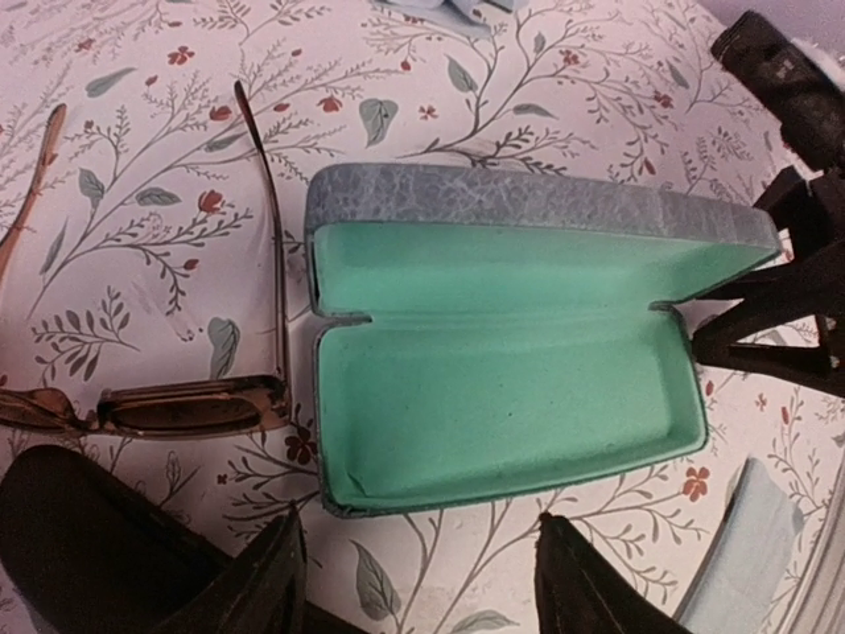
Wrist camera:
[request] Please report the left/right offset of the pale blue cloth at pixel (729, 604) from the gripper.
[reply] 0.156 meters to the right, approximately.
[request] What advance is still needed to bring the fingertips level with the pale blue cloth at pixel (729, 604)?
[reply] About 0.015 meters, forward only.
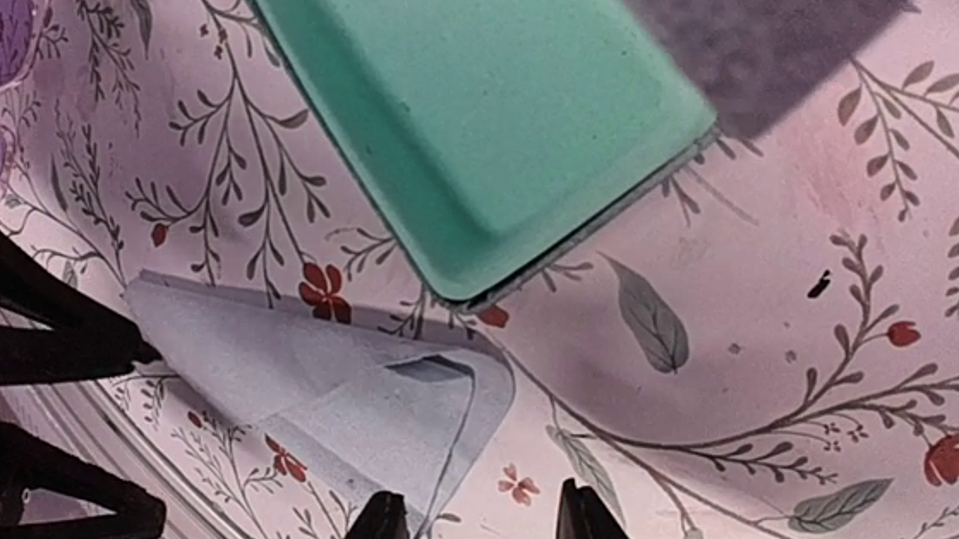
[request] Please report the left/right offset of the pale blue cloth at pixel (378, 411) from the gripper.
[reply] 0.027 meters to the left, approximately.
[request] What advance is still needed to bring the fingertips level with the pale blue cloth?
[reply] About 0.049 meters, forward only.
